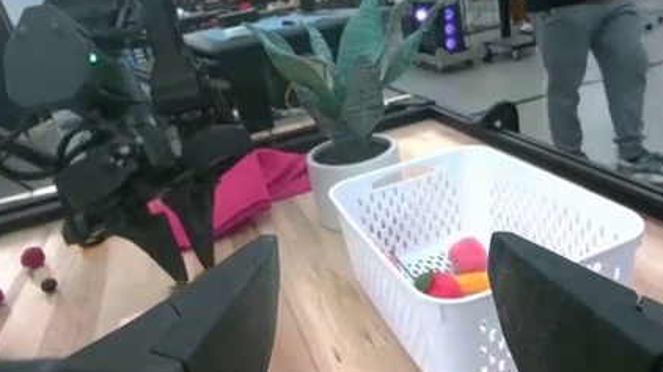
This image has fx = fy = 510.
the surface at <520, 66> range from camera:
453.7 centimetres.
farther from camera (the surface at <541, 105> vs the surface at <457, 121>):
The surface at <541, 105>.
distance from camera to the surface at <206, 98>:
68.2 centimetres.
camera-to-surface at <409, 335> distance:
33.5 centimetres.
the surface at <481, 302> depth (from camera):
26.6 centimetres.
